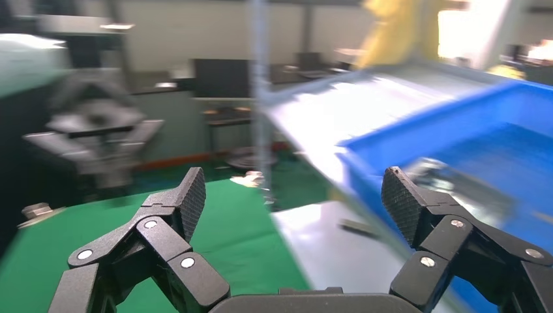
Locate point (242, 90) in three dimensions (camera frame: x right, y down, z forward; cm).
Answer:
(-27.3, -52.8, 218.6)

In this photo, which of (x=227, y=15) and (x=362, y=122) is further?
(x=227, y=15)

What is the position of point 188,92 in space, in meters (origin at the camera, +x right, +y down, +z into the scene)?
(-0.720, -0.532, 2.262)

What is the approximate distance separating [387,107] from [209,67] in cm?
178.8

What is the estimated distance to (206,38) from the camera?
2.391 meters

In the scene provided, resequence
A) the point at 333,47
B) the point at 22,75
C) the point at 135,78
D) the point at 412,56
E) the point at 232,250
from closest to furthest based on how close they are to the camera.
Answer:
the point at 22,75 → the point at 232,250 → the point at 412,56 → the point at 135,78 → the point at 333,47

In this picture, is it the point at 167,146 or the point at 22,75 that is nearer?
the point at 22,75

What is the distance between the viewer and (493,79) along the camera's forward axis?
598 millimetres

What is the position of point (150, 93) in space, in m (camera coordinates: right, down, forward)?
(-0.983, -0.507, 2.173)

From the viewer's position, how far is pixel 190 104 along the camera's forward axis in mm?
2311

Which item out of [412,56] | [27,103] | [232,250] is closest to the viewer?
[232,250]

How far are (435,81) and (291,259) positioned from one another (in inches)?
20.63

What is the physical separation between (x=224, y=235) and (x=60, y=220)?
0.418m

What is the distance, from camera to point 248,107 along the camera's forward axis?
2313 millimetres

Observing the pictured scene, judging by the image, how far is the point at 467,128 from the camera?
1.486 feet

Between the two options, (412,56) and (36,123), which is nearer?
(412,56)

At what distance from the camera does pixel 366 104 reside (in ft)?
2.032

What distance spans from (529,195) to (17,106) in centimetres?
191.8

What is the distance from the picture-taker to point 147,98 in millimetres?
2179

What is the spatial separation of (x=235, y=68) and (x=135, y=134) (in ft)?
6.413

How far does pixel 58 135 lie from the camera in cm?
26.9

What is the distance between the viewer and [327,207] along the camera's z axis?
948 millimetres

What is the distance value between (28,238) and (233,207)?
18.67 inches
